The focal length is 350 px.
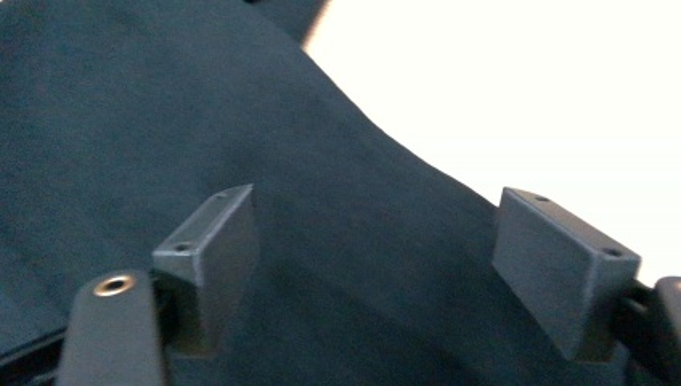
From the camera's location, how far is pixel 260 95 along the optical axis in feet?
0.441

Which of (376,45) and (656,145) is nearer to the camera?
(656,145)

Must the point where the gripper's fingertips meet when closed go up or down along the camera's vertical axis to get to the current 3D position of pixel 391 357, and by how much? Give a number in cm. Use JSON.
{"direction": "down", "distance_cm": 3.9}

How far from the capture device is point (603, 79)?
0.142m

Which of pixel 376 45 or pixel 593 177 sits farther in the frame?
pixel 376 45

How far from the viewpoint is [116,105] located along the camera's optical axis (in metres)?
0.142

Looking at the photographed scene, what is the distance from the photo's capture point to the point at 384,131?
134 millimetres

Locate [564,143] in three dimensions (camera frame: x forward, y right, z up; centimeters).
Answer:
(13.0, 8.4, 1.8)

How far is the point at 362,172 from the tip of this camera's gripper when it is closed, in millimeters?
15

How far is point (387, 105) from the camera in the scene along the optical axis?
0.472 ft

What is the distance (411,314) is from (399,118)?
77 mm

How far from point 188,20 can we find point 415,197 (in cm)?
12.6

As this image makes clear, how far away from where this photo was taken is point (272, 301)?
0.328ft

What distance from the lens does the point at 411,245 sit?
0.106 meters

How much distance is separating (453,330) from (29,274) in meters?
0.127

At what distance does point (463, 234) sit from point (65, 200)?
135 millimetres

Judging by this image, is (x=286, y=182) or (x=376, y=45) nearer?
(x=286, y=182)

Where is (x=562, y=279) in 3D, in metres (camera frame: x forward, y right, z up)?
(0.071, 0.046, -0.018)

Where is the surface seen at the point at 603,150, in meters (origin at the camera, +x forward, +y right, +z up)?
(0.127, 0.097, 0.016)

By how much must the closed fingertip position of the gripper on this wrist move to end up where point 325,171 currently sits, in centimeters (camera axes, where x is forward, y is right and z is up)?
(0.7, -1.4, 1.4)

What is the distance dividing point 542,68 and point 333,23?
0.096 meters

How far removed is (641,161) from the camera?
12.4cm

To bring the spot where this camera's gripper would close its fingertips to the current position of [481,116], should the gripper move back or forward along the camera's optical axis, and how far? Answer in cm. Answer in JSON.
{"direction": "forward", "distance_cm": 2.6}

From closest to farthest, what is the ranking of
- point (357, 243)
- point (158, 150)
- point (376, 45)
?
point (357, 243) → point (158, 150) → point (376, 45)

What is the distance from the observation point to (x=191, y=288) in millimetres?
66

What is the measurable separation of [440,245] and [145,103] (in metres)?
0.126

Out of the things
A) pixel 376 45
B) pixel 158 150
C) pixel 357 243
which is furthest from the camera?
pixel 376 45
